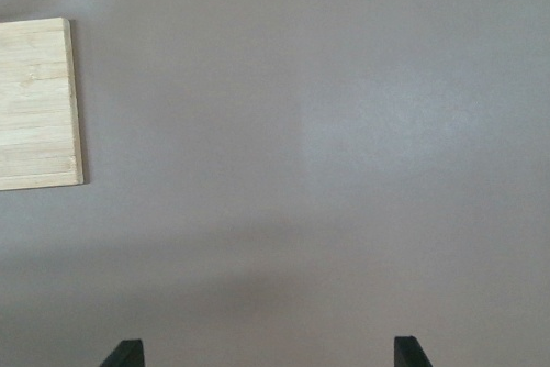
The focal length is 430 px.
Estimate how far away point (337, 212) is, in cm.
59.9
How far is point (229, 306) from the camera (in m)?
0.616
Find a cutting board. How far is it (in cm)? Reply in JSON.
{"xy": [17, 143], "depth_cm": 60.9}
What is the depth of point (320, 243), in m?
0.603
